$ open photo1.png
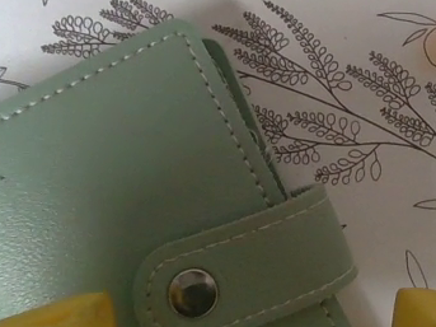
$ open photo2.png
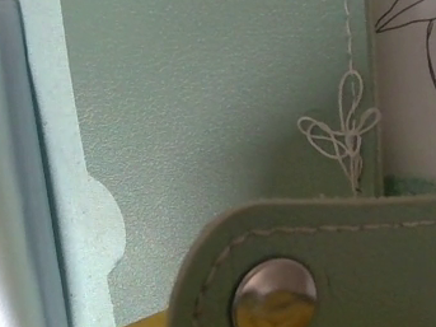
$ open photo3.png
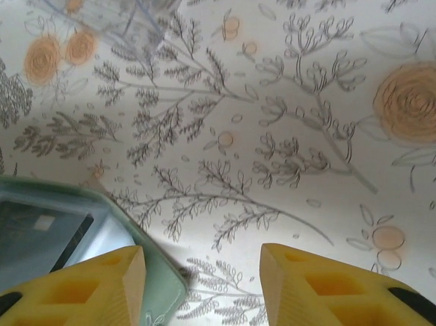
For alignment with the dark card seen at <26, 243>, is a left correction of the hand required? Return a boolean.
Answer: True
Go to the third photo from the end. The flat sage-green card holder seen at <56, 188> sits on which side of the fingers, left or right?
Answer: It's left for the flat sage-green card holder seen at <56, 188>.
